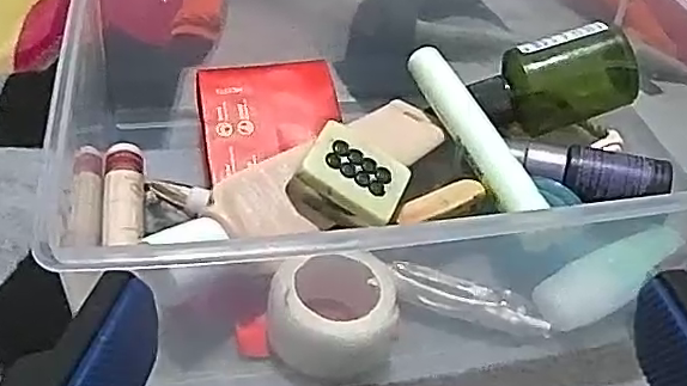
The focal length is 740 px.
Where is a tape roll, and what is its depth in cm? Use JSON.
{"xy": [334, 305], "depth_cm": 18.1}
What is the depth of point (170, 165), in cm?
28.3
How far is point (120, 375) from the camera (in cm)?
9.2
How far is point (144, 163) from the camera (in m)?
0.267
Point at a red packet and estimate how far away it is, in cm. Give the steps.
Position in the image: (261, 110)
Opposite edges: (204, 127), (339, 108)
Apparent size = √((339 − 204)² + (127 − 108)²) = 136 px
Actual size ≈ 5.3 cm
Distance from the camera = focal length × actual size / apparent size = 740 × 5.3 / 136 = 28.8 cm
